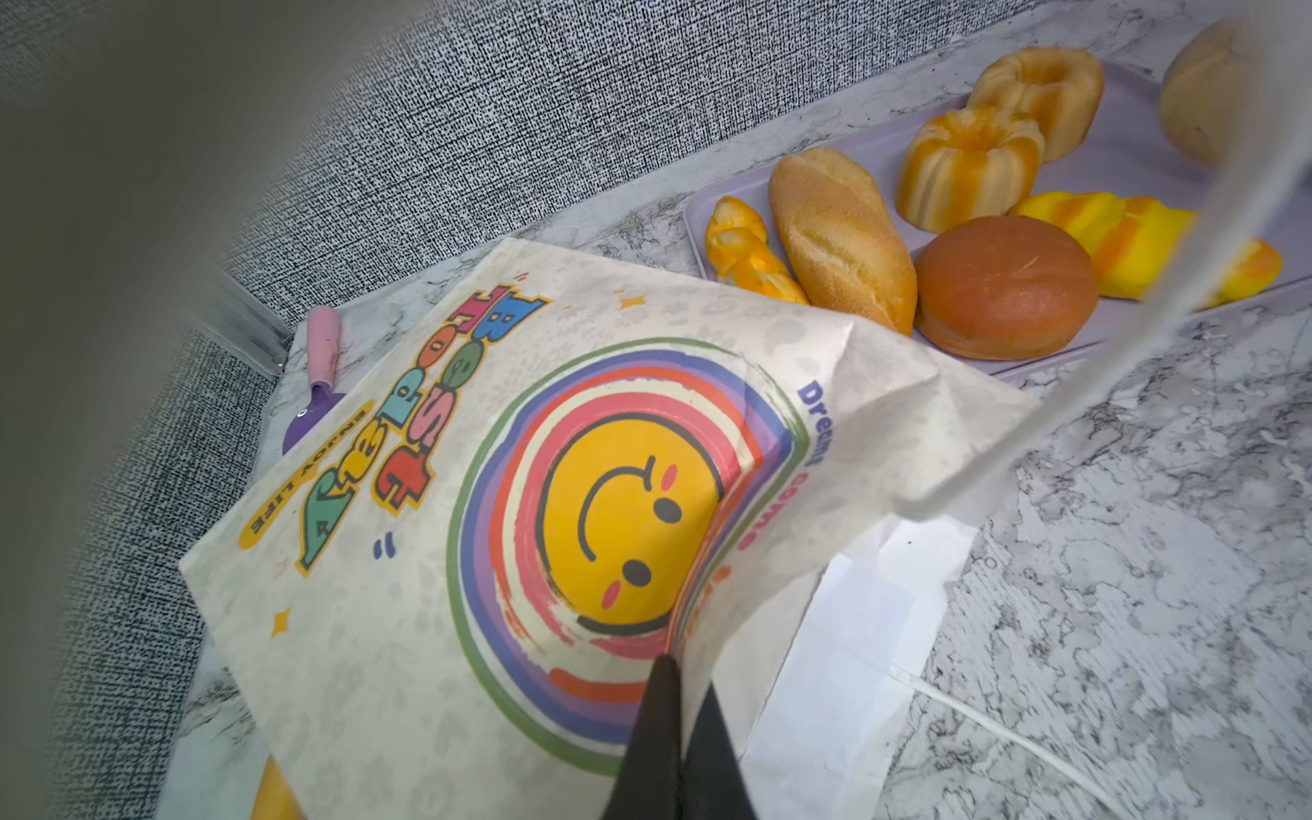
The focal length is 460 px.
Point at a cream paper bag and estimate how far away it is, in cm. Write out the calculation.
Location: (622, 442)
Edges: (287, 779), (789, 304)
Apparent size = √((789 − 287)² + (779 − 304)²) = 691 px
Actual size ≈ 20.2 cm
Distance from the camera = focal length × actual size ÷ apparent size = 460 × 20.2 ÷ 691 = 13.4 cm
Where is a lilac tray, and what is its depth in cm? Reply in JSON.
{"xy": [1127, 160], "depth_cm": 34.1}
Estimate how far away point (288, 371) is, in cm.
45.0
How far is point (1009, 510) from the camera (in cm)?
23.6
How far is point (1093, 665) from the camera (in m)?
0.196
